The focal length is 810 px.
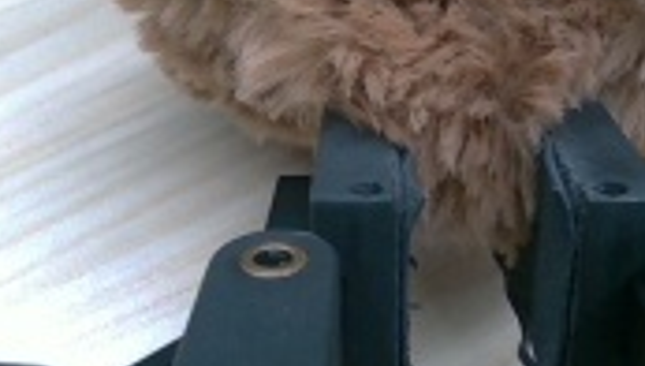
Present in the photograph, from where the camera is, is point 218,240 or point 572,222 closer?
point 572,222

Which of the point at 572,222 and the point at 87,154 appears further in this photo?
the point at 87,154

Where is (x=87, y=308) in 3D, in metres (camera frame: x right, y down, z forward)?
(-0.041, 0.022, 0.150)

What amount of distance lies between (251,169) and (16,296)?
1.96 inches

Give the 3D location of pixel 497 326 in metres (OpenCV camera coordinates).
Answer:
(0.031, 0.025, 0.144)

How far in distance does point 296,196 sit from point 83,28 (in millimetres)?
135

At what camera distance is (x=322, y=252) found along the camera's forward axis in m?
0.073

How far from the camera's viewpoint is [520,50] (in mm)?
89

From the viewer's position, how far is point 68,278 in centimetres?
15.4

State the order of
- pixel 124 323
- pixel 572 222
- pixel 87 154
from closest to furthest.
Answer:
pixel 572 222, pixel 124 323, pixel 87 154

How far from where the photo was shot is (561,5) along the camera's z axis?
0.090 metres

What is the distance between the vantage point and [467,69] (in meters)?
0.089

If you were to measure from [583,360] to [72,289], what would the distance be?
0.102 m

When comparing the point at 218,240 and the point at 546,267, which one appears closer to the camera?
the point at 546,267

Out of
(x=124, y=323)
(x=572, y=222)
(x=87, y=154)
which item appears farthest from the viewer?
(x=87, y=154)

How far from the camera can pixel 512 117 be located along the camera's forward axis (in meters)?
0.089

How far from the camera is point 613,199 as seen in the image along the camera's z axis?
7.4 cm

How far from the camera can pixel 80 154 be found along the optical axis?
0.176m

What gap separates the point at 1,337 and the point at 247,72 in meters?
0.079

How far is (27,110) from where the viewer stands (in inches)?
7.35

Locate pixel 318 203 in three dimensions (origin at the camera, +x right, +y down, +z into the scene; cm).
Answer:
(0.0, 0.2, 7.8)

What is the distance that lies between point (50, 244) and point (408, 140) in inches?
3.72

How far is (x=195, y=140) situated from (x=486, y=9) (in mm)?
100
